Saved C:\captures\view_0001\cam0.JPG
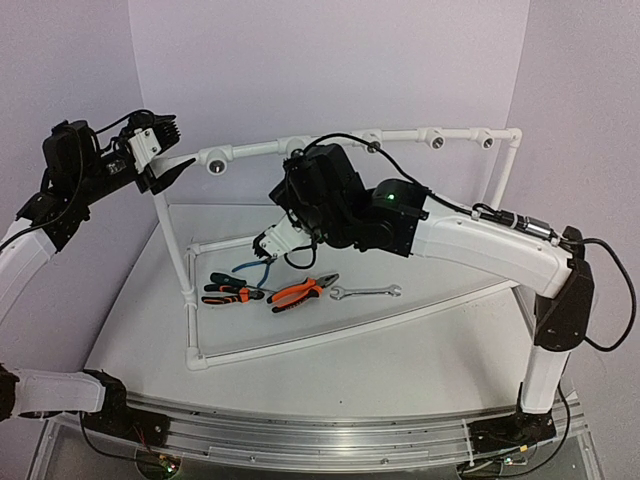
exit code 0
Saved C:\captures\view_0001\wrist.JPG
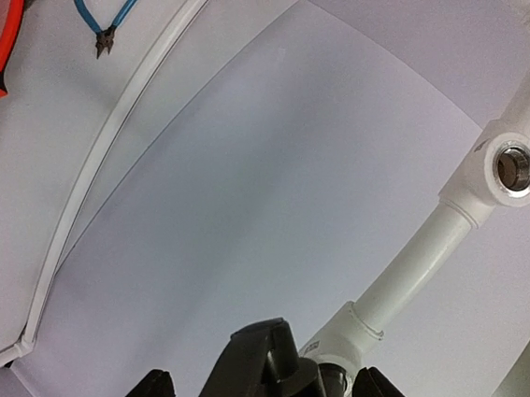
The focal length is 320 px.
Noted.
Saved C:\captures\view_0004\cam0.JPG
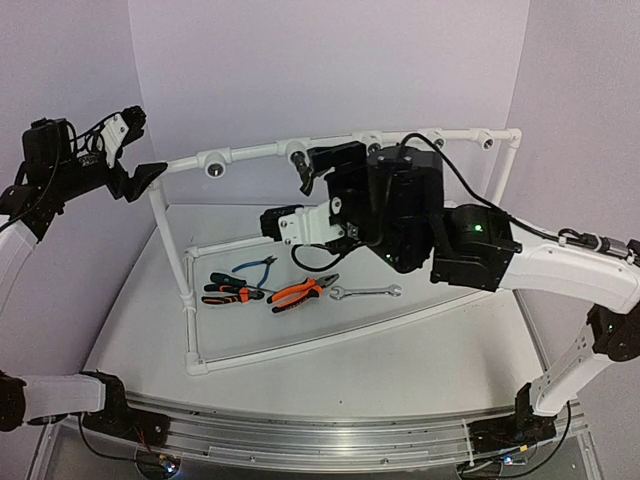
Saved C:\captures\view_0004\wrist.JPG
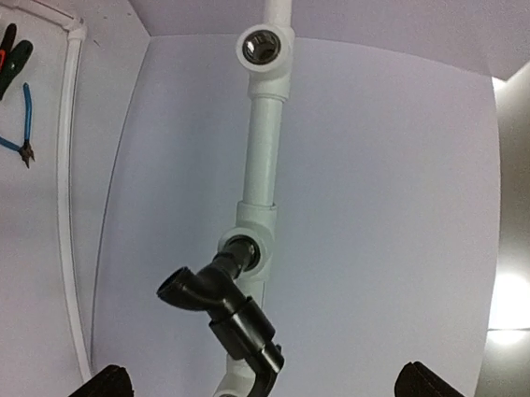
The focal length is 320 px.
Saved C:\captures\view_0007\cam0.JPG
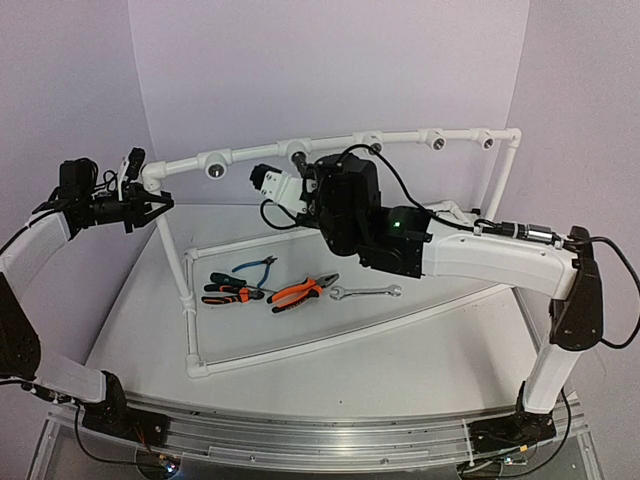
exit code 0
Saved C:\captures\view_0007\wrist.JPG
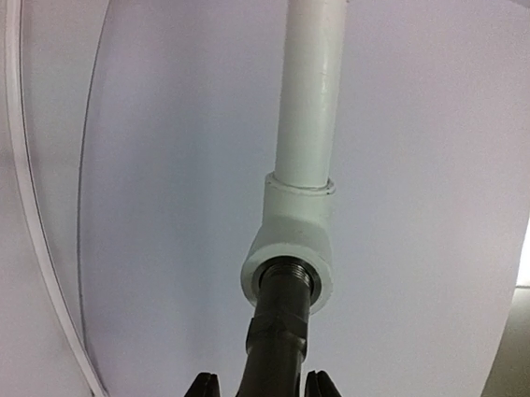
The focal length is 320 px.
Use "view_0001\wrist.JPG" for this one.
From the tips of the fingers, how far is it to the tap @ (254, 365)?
I'd put it at 0.026 m.
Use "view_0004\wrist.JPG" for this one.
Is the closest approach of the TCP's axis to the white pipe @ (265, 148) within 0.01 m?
No
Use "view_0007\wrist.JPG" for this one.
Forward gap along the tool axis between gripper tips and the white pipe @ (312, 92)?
0.073 m forward.
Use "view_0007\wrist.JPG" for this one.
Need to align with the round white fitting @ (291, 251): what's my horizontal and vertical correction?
Jog 0.010 m to the right and 0.026 m up.
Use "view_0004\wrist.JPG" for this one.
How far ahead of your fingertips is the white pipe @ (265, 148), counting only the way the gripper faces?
0.184 m from the fingertips.
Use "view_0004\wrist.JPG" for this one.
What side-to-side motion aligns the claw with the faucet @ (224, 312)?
0.021 m to the left, roughly.
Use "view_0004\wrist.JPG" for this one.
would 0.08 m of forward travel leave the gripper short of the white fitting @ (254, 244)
Yes
